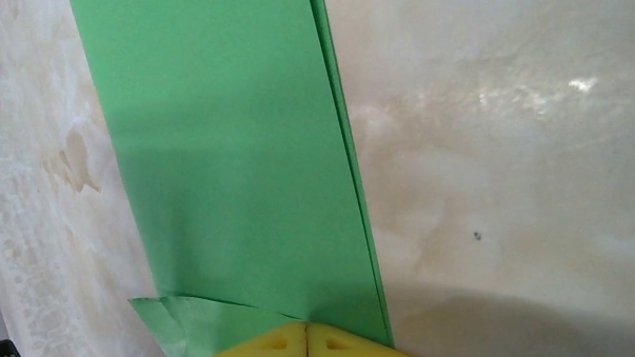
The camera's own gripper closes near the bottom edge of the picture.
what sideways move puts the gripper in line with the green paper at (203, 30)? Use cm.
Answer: Left by 2.3 centimeters.
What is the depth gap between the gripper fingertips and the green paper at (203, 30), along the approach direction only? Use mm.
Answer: ~29 millimeters.
